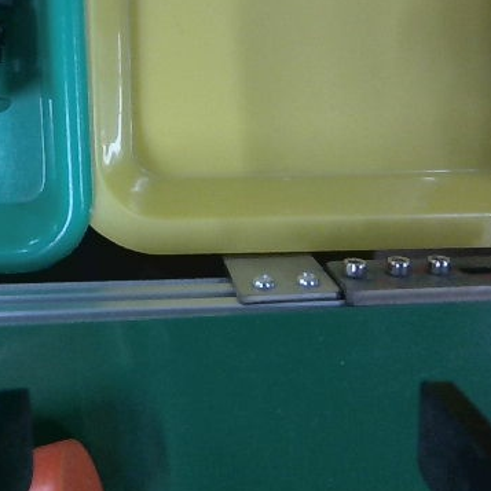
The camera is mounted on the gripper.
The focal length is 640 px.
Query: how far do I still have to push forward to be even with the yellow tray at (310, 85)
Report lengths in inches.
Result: 4.1 inches or so.
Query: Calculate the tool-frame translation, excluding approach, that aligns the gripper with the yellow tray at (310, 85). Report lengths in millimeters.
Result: It's 42 millimeters right and 80 millimeters up.
